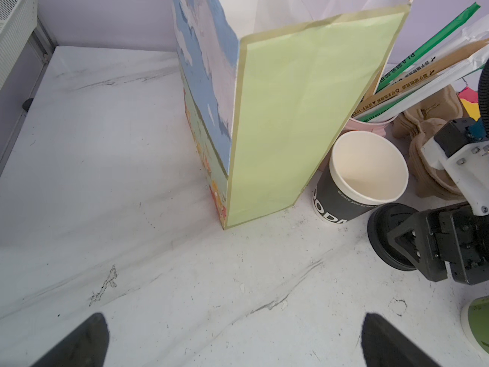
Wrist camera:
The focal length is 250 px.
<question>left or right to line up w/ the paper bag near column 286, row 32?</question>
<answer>right</answer>
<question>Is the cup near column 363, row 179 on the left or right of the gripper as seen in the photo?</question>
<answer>right</answer>
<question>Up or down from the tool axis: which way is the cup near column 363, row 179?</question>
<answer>down</answer>
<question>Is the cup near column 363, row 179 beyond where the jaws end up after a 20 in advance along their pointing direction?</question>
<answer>No</answer>
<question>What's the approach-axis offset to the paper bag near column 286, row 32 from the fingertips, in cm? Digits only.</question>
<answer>8.4</answer>
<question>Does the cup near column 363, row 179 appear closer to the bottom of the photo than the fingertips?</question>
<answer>No</answer>
